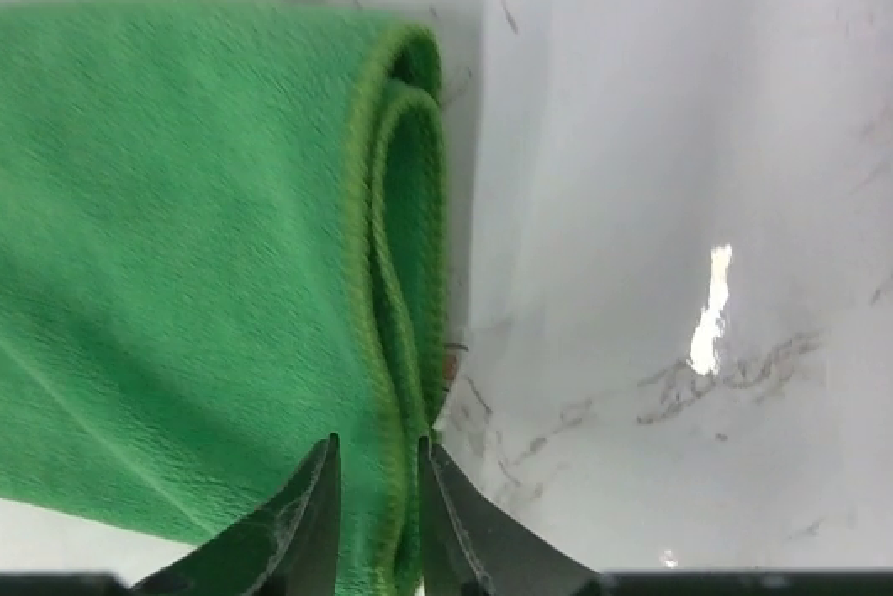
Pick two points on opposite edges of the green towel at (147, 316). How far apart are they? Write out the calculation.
True span ~ 13.9 cm
Opposite edges: (147, 0), (147, 531)
Span in pixels = 531 - 0 = 531 px
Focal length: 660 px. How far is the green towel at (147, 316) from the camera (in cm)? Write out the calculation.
Distance = focal length * true span / span in pixels = 660 * 13.9 / 531 = 17.3 cm
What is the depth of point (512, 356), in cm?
15.8
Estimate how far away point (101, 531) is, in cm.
23.0
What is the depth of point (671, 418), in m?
0.149
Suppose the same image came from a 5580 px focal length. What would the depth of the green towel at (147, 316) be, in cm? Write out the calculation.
Distance = focal length * true span / span in pixels = 5580 * 13.9 / 531 = 146.1 cm
